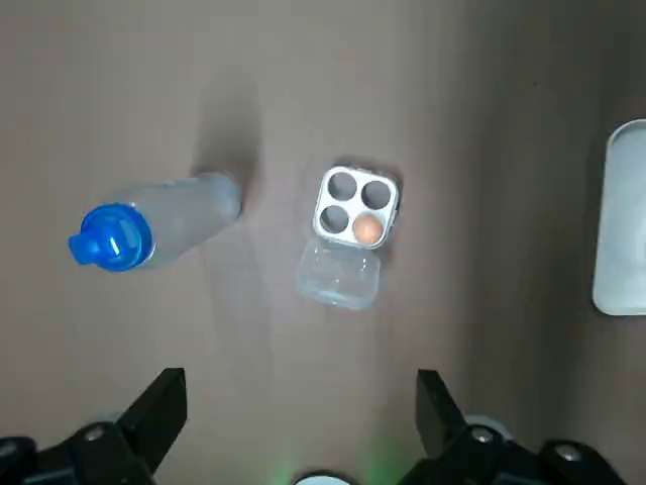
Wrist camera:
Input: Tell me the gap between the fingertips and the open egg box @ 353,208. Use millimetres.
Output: about 396 mm
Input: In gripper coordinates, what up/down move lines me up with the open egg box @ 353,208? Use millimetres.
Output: up: 56 mm
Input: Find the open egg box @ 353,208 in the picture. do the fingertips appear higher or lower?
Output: lower
